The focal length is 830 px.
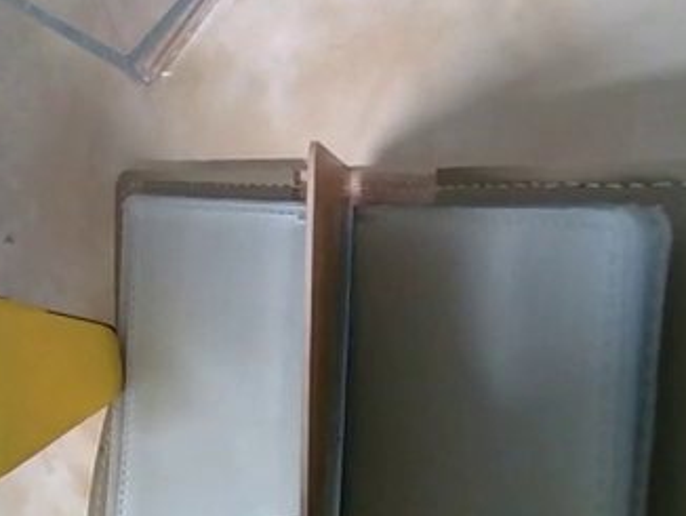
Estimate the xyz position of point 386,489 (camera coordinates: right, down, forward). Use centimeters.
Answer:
(0.6, 3.4, 12.1)

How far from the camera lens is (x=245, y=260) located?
5.86 inches

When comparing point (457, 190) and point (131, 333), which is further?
point (131, 333)

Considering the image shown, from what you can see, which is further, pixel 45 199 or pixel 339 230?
pixel 45 199

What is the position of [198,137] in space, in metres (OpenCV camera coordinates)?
(-0.031, -0.025, 0.175)

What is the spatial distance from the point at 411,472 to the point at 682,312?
0.141 ft

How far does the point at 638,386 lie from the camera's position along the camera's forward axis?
0.314 feet

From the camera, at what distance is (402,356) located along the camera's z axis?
0.392 feet

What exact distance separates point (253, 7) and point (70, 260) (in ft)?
0.290

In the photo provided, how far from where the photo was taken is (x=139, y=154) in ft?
0.626

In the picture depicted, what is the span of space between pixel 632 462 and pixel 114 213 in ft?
0.456

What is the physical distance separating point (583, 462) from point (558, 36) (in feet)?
0.192

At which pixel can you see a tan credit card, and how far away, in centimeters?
(314, 333), 11.9 centimeters

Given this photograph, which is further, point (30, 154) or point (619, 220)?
point (30, 154)

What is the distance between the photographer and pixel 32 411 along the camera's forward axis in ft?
0.514

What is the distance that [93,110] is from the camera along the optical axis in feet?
0.672

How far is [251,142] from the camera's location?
0.536 ft

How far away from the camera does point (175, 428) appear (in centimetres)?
16.3
